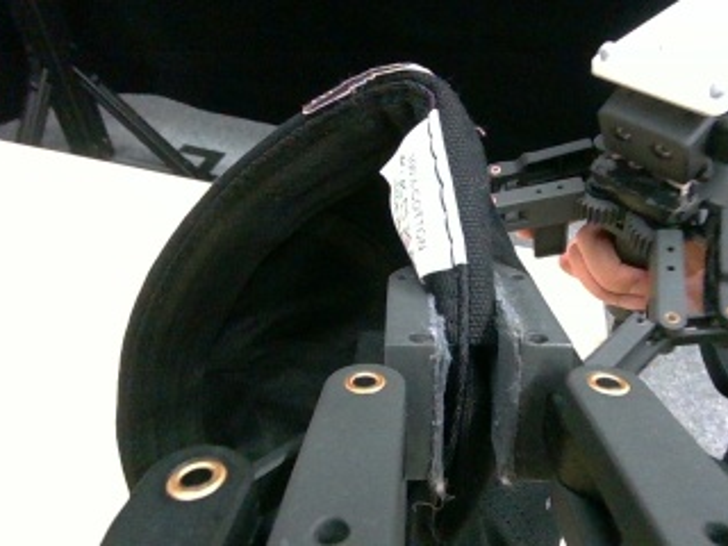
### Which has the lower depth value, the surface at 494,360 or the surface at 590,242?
The surface at 494,360.

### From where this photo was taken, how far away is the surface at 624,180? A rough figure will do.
22 cm.

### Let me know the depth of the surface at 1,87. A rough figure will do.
139 cm.

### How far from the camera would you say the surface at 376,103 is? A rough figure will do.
12 cm.

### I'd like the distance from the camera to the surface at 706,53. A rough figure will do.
17 cm.

